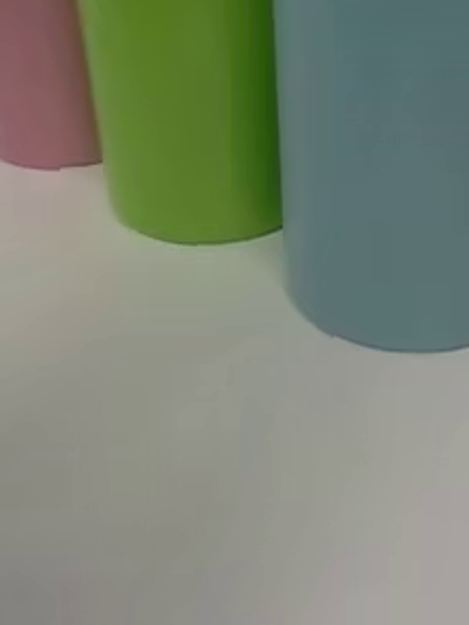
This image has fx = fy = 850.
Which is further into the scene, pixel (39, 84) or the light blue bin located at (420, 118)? pixel (39, 84)
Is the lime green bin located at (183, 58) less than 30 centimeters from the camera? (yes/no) No.
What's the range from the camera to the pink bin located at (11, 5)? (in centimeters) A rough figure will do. 58
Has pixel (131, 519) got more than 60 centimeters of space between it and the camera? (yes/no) No.
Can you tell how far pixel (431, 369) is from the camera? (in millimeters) 448
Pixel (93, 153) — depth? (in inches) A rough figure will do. 25
